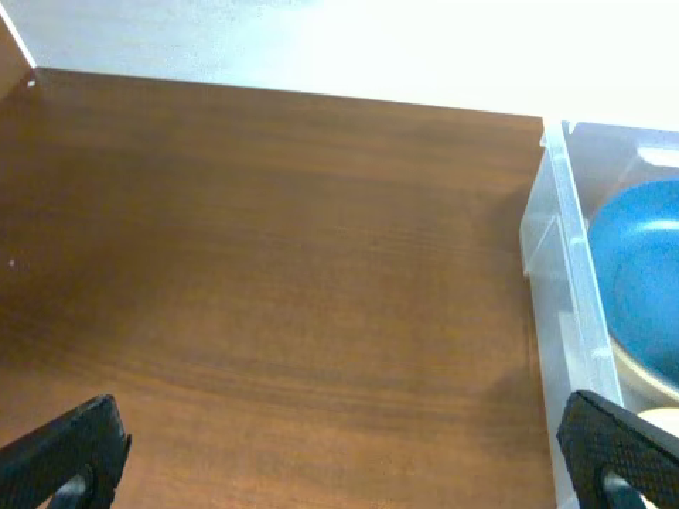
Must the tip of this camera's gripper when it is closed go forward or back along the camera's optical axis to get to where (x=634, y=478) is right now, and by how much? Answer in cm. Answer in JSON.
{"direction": "back", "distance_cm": 2.3}

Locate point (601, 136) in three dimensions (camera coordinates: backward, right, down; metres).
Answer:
(-0.392, 0.228, -0.102)

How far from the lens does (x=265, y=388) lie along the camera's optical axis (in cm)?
38.1

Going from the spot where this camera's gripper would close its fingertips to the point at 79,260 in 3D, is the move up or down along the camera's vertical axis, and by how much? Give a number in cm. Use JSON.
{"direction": "up", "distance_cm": 2.8}

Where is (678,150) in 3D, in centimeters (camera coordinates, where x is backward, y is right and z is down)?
(-38.5, 29.0, -8.9)

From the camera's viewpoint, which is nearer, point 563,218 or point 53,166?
point 563,218

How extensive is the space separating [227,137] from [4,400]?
35.4 centimetres

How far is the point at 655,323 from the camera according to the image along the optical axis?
0.385 meters

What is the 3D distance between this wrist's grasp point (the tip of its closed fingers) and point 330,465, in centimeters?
27.9

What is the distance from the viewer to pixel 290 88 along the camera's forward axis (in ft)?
2.054

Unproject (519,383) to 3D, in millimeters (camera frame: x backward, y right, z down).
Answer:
(-380, 151, 108)

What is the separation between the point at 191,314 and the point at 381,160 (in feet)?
0.906

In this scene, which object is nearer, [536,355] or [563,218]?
[563,218]

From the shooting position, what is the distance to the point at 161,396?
0.377 metres

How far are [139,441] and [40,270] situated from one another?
21.3cm

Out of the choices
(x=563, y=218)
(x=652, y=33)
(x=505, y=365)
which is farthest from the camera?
(x=652, y=33)

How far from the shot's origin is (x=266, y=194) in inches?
20.14

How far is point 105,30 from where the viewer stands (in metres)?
0.605

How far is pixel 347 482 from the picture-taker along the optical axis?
1.109 ft

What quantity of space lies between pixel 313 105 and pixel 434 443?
0.441 metres

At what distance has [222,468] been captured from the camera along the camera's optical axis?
34.4 cm

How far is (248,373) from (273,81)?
40.9 cm

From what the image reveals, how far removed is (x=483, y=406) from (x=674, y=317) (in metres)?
0.187

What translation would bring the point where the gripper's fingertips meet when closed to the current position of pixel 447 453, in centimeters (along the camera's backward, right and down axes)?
(-25.4, 8.2, 11.8)

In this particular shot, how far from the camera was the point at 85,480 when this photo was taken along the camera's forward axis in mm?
83

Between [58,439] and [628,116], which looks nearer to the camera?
[58,439]

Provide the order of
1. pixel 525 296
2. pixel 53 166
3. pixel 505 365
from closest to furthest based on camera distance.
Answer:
pixel 505 365 < pixel 525 296 < pixel 53 166
